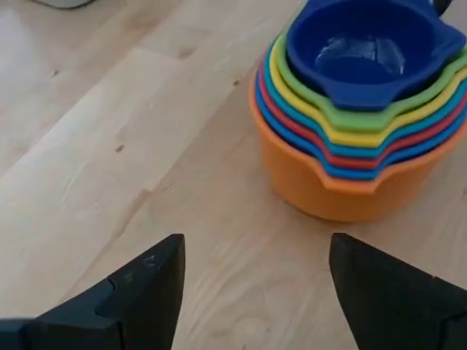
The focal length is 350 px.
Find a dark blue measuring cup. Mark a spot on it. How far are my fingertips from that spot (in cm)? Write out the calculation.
Where the fingertips would meet: pixel (255, 255), depth ≈ 11.0 cm
Dark blue measuring cup: pixel (371, 47), depth ≈ 13.4 cm
Forward = object depth - fingertip depth = 13.4 - 11.0 = 2.4 cm
Right of the fingertips ≈ 4.8 cm
Down from the fingertips ≈ -7.7 cm
Distance = √(forward² + right² + down²) = √(2.4² + 4.8² + (-7.7)²) = 9.4 cm
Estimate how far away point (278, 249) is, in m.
0.161
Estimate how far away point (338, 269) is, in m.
0.099
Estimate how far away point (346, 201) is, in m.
0.138
